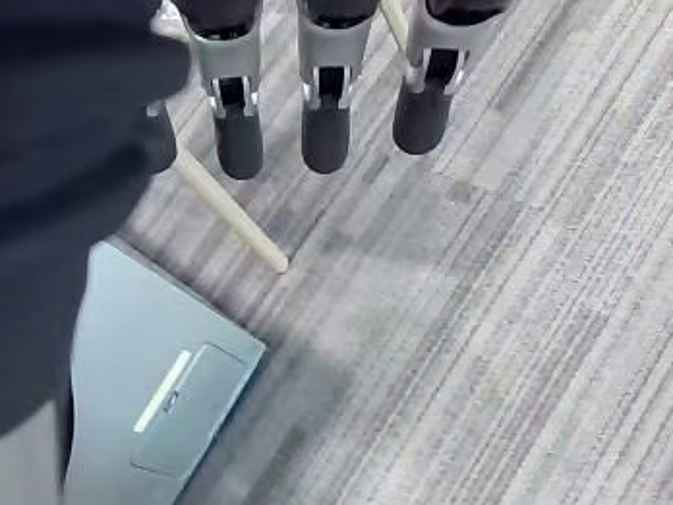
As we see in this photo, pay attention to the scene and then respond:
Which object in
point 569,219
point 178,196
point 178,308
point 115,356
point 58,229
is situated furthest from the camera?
point 178,196

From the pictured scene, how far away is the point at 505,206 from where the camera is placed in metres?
0.742

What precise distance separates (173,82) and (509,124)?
77.5cm

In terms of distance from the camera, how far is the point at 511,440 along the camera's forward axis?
0.617 m

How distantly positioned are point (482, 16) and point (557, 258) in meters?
0.607

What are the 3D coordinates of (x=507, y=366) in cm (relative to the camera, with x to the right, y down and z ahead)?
(16.7, 11.3, 65.2)

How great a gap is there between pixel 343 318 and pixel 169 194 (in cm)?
42.4

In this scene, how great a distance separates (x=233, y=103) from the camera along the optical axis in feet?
0.504

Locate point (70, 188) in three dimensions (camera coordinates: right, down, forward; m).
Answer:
(-0.028, -0.007, 0.062)

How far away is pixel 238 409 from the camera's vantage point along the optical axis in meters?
0.742

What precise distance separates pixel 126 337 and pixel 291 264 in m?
0.313

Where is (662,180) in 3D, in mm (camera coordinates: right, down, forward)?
(330, -75, 692)

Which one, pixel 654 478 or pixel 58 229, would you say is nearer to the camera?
pixel 58 229

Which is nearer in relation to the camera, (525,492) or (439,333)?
(525,492)

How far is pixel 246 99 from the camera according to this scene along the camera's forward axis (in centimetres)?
15.2

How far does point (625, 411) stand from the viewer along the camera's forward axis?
598 mm

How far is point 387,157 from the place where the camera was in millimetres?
845

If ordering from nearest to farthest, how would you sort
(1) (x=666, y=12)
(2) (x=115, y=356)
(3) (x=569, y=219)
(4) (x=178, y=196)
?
1. (2) (x=115, y=356)
2. (3) (x=569, y=219)
3. (1) (x=666, y=12)
4. (4) (x=178, y=196)

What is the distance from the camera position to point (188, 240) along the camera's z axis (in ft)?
3.037

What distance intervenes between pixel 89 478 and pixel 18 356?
574 mm

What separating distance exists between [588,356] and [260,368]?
1.169 feet

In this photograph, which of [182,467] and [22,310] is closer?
[22,310]

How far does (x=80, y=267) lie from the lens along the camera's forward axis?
6.8 centimetres
